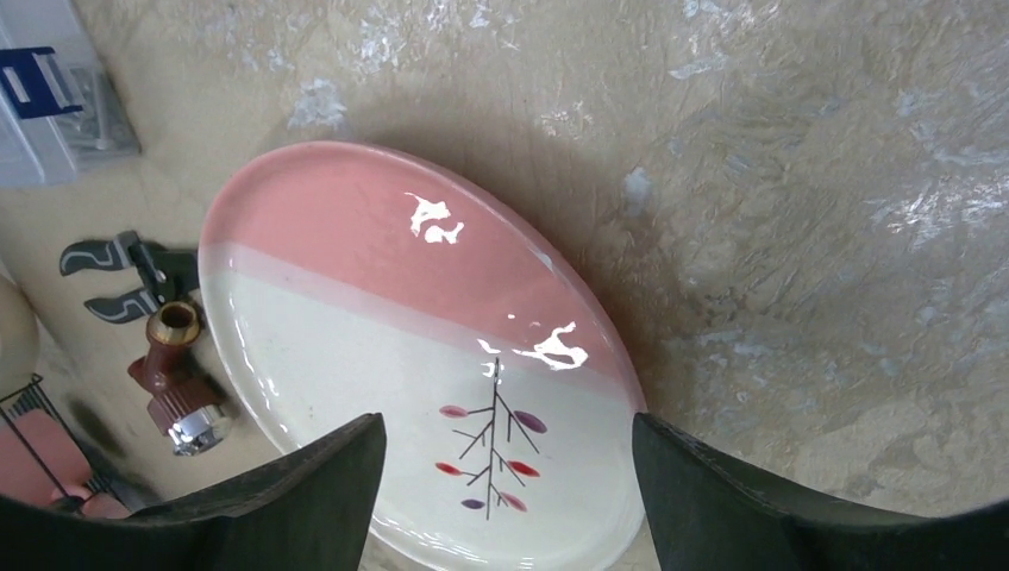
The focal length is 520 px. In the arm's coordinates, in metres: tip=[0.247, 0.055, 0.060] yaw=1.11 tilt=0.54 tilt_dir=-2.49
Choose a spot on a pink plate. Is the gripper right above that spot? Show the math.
Pink plate: at (387, 284)
Going straight down, the gripper lands at: (549, 361)
Gap right in the picture: about -0.063 m
Gap up in the picture: about 0.013 m
Picture right, in the arm's axes = (cos(yaw), sin(yaw)) = (cos(1.11), sin(1.11)) = (0.445, 0.896)
Picture up, in the arm's axes = (-sin(yaw), cos(yaw)) = (-0.896, 0.445)
Move = gap right * picture right + gap up * picture up = -0.063 * (0.445, 0.896) + 0.013 * (-0.896, 0.445) = (-0.040, -0.051) m
Goal = tip + move = (0.247, 0.055) + (-0.040, -0.051) = (0.207, 0.004) m
Length of the move = sqrt((-0.040)^2 + (-0.051)^2) = 0.065 m
Lined up (within 0.02 m)? 0.065 >= 0.02, so no
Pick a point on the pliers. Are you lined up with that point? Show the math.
Pliers: at (165, 267)
Going straight down, the gripper lands at: (549, 361)
Gap right in the picture: about -0.238 m
Gap up in the picture: about -0.024 m, after correcting for the viewing angle (in raw pixels, the point is above the landing spot)
Picture right, in the arm's axes = (cos(yaw), sin(yaw)) = (cos(1.11), sin(1.11)) = (0.445, 0.896)
Picture up, in the arm's axes = (-sin(yaw), cos(yaw)) = (-0.896, 0.445)
Move = gap right * picture right + gap up * picture up = -0.238 * (0.445, 0.896) + (-0.024) * (-0.896, 0.445) = (-0.084, -0.224) m
Goal = tip + move = (0.247, 0.055) + (-0.084, -0.224) = (0.163, -0.169) m
Length of the move = sqrt((-0.084)^2 + (-0.224)^2) = 0.239 m
Lined up (within 0.02 m)? 0.239 >= 0.02, so no
